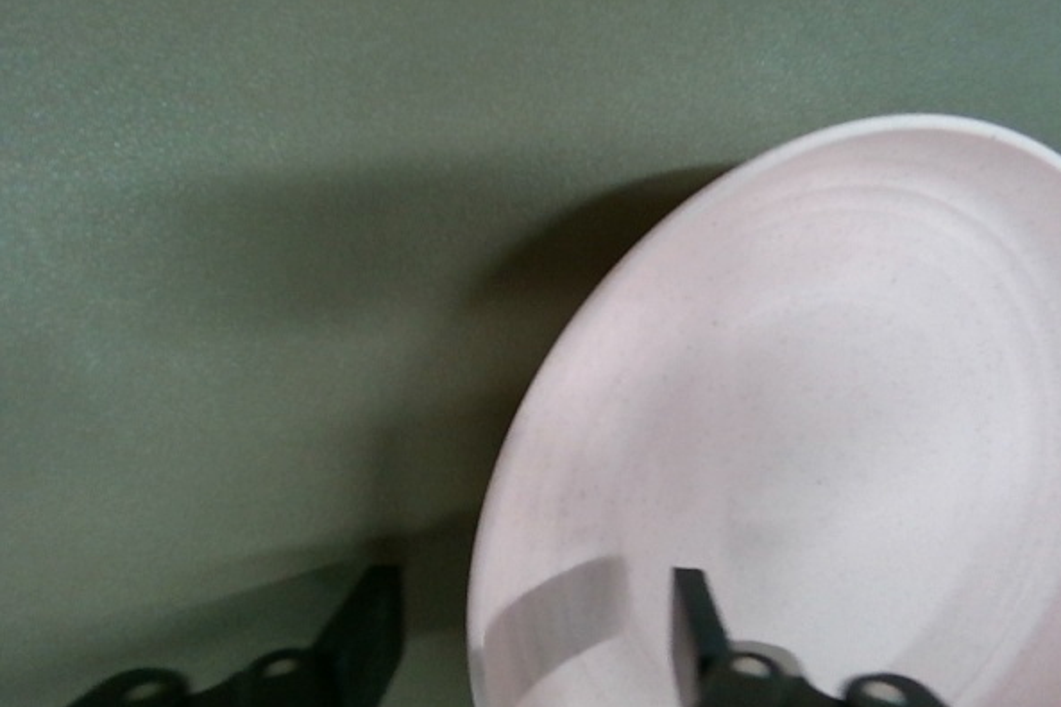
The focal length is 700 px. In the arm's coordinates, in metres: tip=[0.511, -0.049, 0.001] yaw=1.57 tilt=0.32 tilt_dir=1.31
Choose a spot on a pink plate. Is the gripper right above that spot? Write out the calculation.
Pink plate: pixel (841, 446)
Where the gripper would land: (534, 626)
Offset right in the picture ≈ 0.085 m
Offset up in the picture ≈ 0.036 m
Picture right, in the arm's axes = (cos(yaw), sin(yaw)) = (cos(1.57), sin(1.57)) = (0.001, 1.000)
Picture up, in the arm's axes = (-sin(yaw), cos(yaw)) = (-1.000, 0.001)
Move = offset right * picture right + offset up * picture up = 0.085 * (0.001, 1.000) + 0.036 * (-1.000, 0.001) = (-0.036, 0.085) m
New position = tip + move = (0.511, -0.049) + (-0.036, 0.085) = (0.475, 0.036) m
Length of the move = sqrt((-0.036)^2 + 0.085^2) = 0.092 m
Lined up (within 0.02 m)? 0.092 >= 0.02, so no
